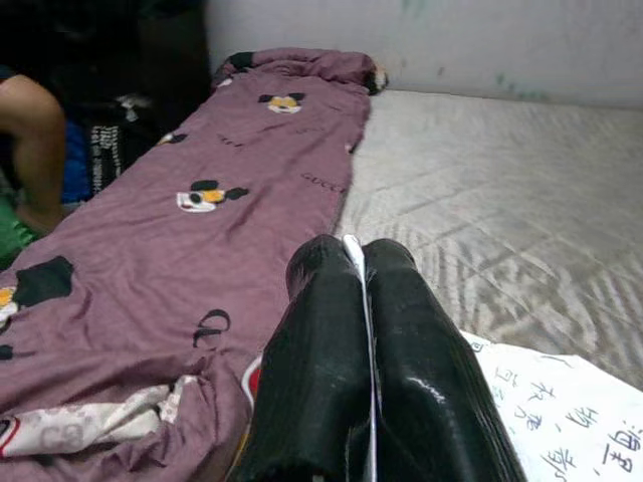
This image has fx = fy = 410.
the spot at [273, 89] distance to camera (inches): 45.5
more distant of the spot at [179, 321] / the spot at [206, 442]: spot at [179, 321]
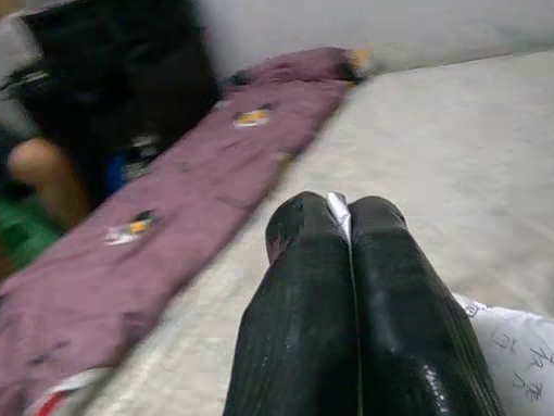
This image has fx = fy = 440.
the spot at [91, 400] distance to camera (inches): 23.6
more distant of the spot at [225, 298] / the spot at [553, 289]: spot at [225, 298]
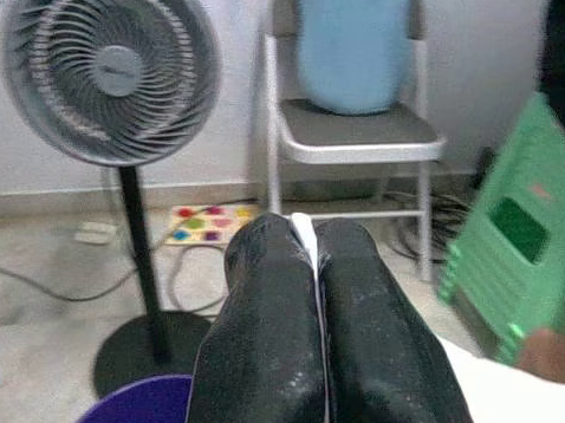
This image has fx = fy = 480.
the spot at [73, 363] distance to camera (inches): 38.2
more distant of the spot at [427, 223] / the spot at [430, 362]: spot at [427, 223]
